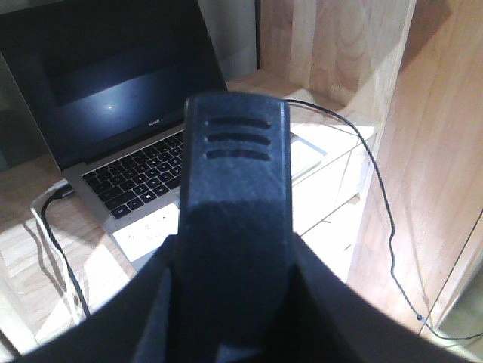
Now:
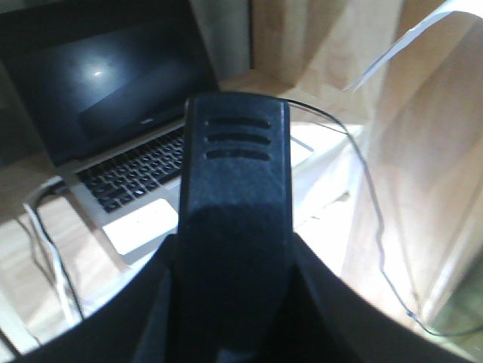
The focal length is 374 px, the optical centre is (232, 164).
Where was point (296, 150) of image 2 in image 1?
[306, 152]
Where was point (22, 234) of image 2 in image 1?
[28, 239]
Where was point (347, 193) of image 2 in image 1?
[357, 195]
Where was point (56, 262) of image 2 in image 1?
[64, 268]
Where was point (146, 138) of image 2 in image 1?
[153, 141]
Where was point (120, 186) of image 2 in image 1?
[128, 190]
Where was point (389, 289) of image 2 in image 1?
[398, 292]
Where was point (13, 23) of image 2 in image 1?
[18, 23]
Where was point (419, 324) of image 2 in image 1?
[428, 327]
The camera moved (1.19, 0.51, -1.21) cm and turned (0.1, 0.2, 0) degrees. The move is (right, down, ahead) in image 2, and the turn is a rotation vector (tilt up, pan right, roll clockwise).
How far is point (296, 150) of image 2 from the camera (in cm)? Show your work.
In image 1: (306, 152)
Lens distortion: small
Without the rotation = (306, 152) rotated by (-0.1, -0.2, 0) degrees = (305, 153)
Shift in x = 305 - 296 = 9 px, too small to triangulate
Depth by eye ~ 57.3 cm
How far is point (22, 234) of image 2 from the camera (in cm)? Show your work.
In image 1: (28, 239)
Lens distortion: small
Without the rotation = (28, 239) rotated by (-0.1, -0.2, 0) degrees = (26, 240)
Shift in y = 240 - 234 = 6 px, too small to triangulate
Depth by eye ~ 48.0 cm
